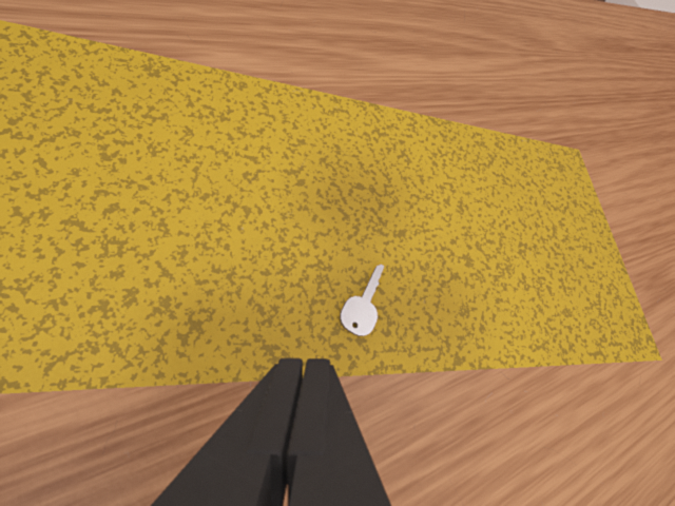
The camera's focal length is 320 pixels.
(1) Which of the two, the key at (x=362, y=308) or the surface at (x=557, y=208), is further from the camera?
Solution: The surface at (x=557, y=208) sits farther back.
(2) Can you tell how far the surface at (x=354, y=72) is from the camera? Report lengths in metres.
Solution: It's about 0.278 metres away.
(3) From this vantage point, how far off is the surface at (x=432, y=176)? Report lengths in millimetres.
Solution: About 260 millimetres from the camera.
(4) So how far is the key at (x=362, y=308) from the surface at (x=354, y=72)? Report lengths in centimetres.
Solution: Close to 20.8 centimetres.
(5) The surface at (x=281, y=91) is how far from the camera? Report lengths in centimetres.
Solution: Its depth is about 24.4 centimetres.
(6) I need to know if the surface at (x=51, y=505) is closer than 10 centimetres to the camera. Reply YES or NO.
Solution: NO
